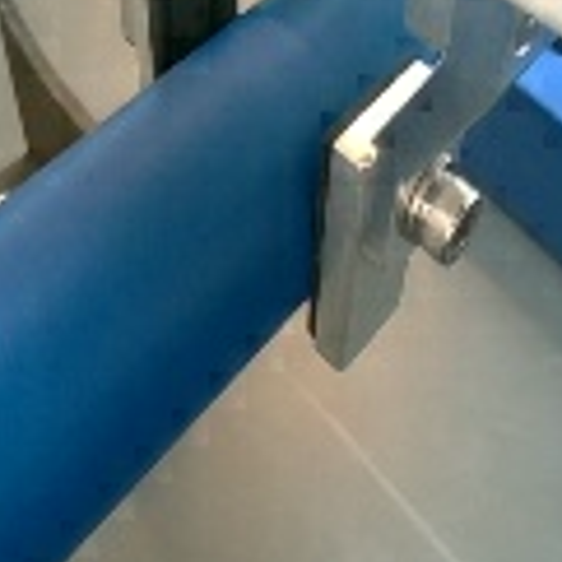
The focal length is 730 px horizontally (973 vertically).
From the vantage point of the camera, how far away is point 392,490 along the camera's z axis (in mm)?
279

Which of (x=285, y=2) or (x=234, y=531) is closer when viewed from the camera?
(x=285, y=2)

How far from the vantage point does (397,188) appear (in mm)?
114

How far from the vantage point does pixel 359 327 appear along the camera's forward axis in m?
0.13

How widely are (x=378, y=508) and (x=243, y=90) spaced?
0.18 metres

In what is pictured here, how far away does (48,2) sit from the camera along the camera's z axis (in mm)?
432

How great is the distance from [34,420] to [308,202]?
53 millimetres

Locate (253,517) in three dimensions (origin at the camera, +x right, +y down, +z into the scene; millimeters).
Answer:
(-11, 67, 270)

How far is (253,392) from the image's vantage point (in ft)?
0.98

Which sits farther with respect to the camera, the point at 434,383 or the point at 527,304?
the point at 527,304

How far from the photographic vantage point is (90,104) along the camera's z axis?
15.23 inches

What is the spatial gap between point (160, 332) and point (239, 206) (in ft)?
0.07

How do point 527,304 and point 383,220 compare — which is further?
point 527,304

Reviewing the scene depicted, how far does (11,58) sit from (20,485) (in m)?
0.26

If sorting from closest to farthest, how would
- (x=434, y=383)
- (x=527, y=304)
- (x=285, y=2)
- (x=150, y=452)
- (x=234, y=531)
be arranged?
(x=150, y=452)
(x=285, y=2)
(x=234, y=531)
(x=434, y=383)
(x=527, y=304)

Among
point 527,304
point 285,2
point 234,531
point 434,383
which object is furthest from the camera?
point 527,304

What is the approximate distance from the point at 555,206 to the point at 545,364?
0.183 feet

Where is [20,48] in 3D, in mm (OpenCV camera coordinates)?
(-110, -74, 307)

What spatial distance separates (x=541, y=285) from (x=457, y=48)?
0.812 feet

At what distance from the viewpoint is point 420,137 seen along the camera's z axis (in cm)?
11.3

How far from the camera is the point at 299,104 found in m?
0.12

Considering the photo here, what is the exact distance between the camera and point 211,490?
27.5 cm

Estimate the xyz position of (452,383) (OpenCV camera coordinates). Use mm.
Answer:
(71, 32, 305)
